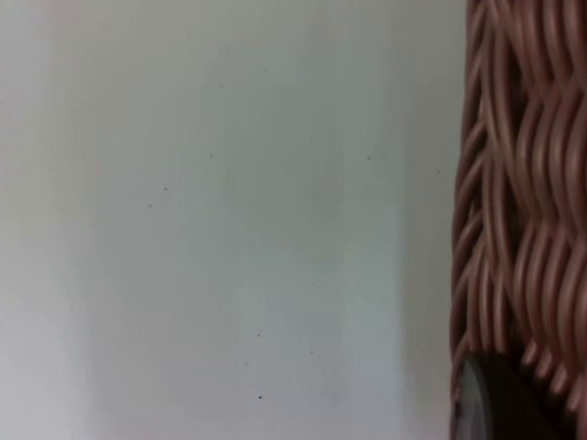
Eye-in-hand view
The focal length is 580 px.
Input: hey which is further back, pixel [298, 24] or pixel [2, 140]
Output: Pixel [298, 24].
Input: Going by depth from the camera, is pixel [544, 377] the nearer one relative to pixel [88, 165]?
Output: Yes.
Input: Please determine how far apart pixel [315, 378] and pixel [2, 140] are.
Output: 15.1cm.
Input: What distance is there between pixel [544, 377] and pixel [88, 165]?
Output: 16.2cm.
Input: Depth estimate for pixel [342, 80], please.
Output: 24.2cm.
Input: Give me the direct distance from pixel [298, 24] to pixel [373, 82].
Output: 4.0cm.
